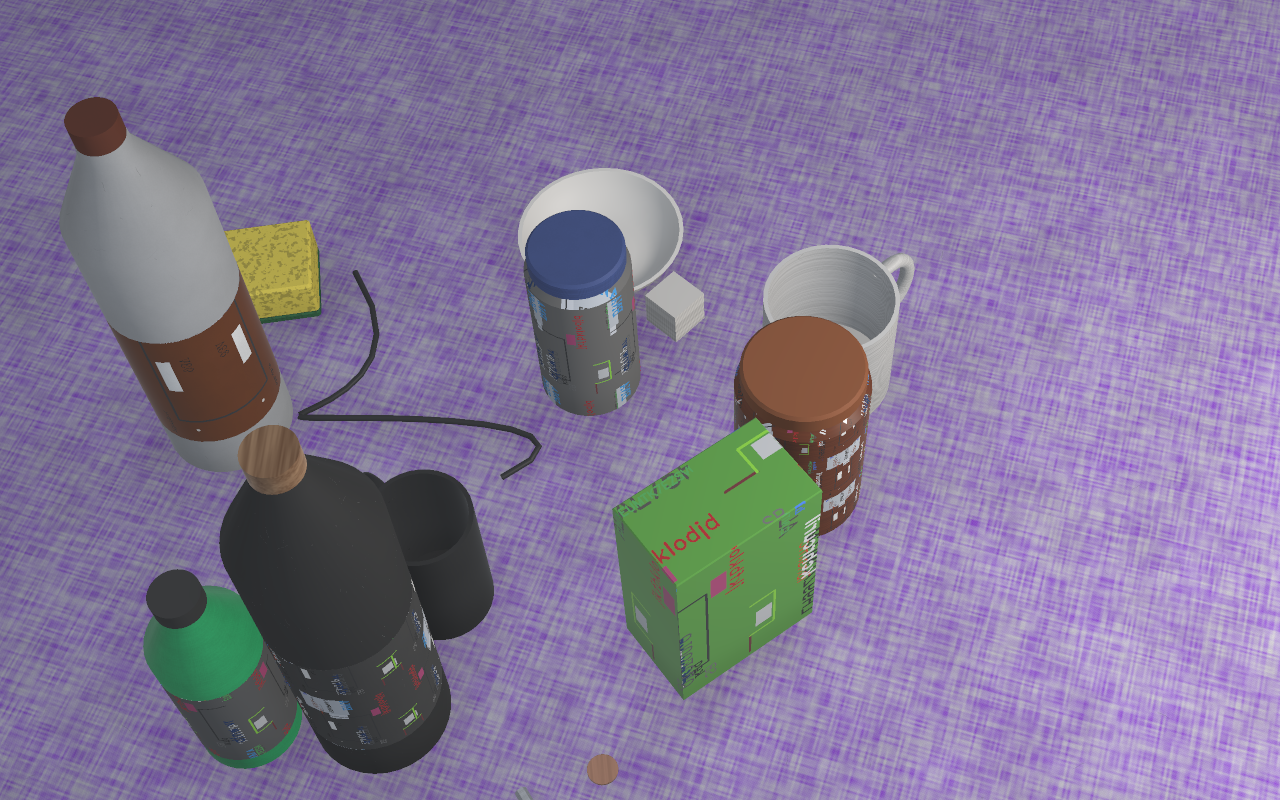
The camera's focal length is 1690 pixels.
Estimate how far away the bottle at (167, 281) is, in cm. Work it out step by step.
True size ≈ 8.5 cm
Edge pixels: (103, 313), (230, 250)
Size in pixels = √((230 - 103)² + (313 - 250)²) = 142 px
Distance from the camera = focal length · true size / size in pixels = 1690 · 8.5 / 142 = 101.2 cm
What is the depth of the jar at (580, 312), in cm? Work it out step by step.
True size ≈ 6.7 cm
Edge pixels: (532, 321), (634, 304)
Size in pixels = √((634 - 532)² + (321 - 304)²) = 103 px
Distance from the camera = focal length · true size / size in pixels = 1690 · 6.7 / 103 = 109.9 cm
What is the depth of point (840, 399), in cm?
100.6
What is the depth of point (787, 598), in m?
1.047
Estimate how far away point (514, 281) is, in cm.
125.2
